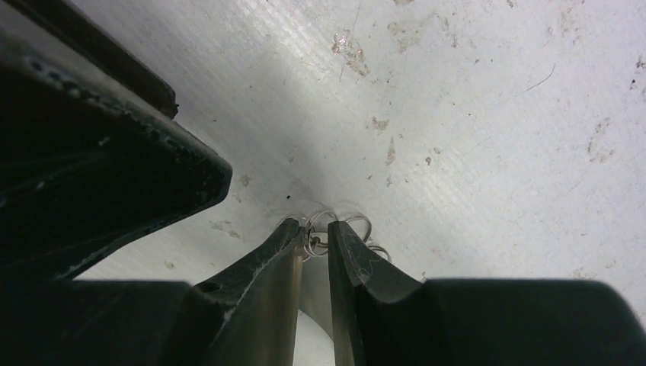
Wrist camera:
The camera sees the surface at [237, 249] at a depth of 17 cm.
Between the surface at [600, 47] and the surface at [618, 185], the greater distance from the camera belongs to the surface at [618, 185].
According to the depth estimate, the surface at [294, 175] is 16 cm from the camera.
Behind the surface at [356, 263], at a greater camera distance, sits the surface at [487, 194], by 9 cm.
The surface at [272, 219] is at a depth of 16 cm.
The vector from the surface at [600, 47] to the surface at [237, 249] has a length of 21 cm.
